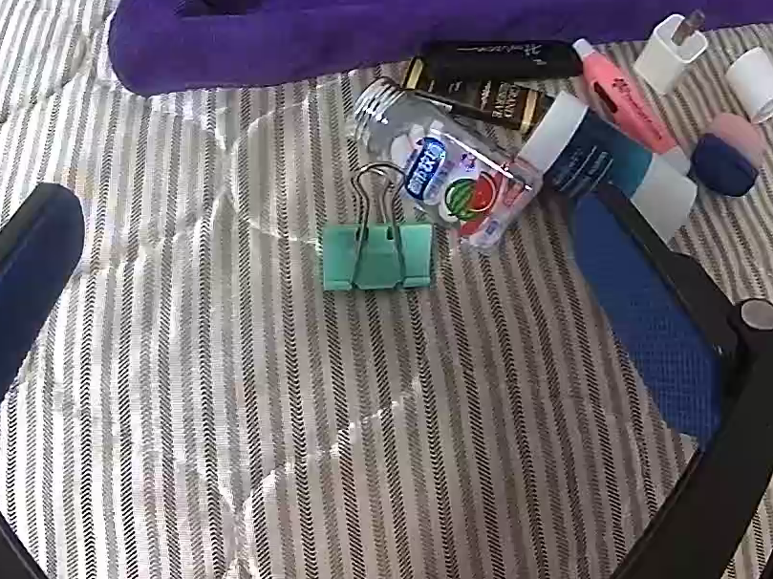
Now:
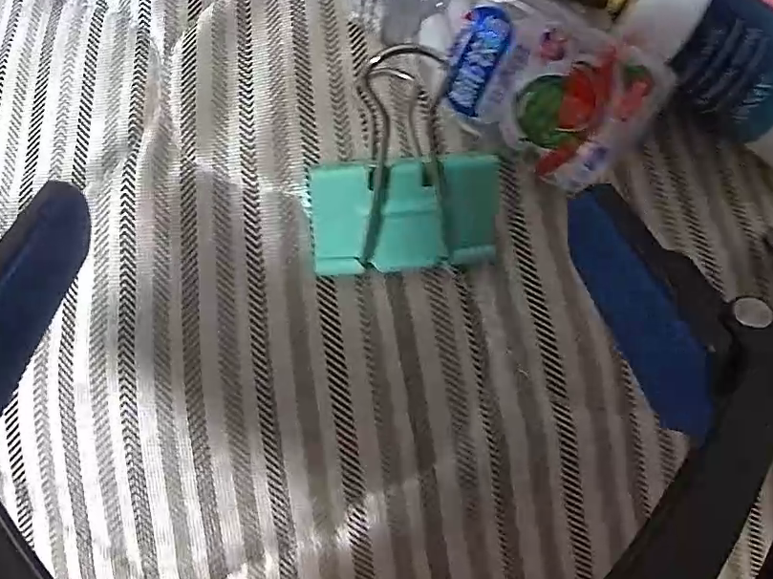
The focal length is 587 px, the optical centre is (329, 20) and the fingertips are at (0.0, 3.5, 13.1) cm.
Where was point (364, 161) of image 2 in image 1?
[354, 224]
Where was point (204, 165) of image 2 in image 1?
[254, 223]
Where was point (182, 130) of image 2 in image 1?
[240, 201]
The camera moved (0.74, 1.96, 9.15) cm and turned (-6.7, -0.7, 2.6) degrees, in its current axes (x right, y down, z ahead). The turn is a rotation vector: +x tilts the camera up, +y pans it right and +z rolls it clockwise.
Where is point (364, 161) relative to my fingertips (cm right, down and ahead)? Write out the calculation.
Match in image 1: (354, 224)
Lens distortion: too large to triangulate
Depth ≈ 14.0 cm
Right of the camera = (x - centre x) · depth / focal length = (364 - 329) · 14.0 / 587 = 0.8 cm
Down from the camera = (y - centre y) · depth / focal length = (161 - 20) · 14.0 / 587 = 3.4 cm
Offset = (right, down, depth) - fingertips = (0.8, 3.4, 14.0) - (0.0, 3.5, 13.1) = (0.8, -0.1, 0.9) cm
Would closing now pinch that exact spot? maybe
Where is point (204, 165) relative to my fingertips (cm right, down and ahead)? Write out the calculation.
Match in image 1: (254, 223)
Lens distortion: small
Without the rotation = (254, 223) rotated by (6.7, 0.7, -2.6) degrees = (271, 151)
Disparity in x = 271 - 204 = 67 px
Pixels from centre = 271 - 329 = -58 px
Depth = (focal length · move right - pixels from centre · move ahead) / disparity = (587 · 0.74 - (-58) · 9.15) / 67 = (434.38 - (-530.7)) / 67 = 965.08 / 67 = 14.4 cm
Right of the camera ≈ -3.2 cm
Down from the camera ≈ 3.7 cm
Offset = (right, down, depth) - fingertips = (-3.2, 3.7, 14.4) - (0.0, 3.5, 13.1) = (-3.2, 0.2, 1.3) cm
Would closing now pinch that exact spot? maybe
